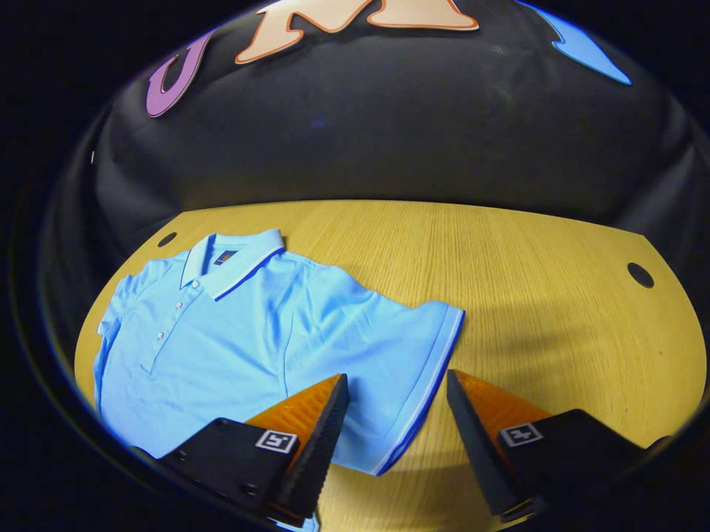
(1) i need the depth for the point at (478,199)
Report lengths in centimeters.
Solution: 31 centimeters
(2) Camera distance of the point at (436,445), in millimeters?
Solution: 102 millimeters
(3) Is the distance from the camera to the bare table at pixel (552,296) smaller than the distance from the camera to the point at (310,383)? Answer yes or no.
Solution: no
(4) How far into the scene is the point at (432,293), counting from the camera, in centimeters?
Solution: 21 centimeters
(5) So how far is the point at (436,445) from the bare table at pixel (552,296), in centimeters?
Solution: 19 centimeters
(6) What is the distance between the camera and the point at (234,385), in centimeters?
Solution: 15 centimeters
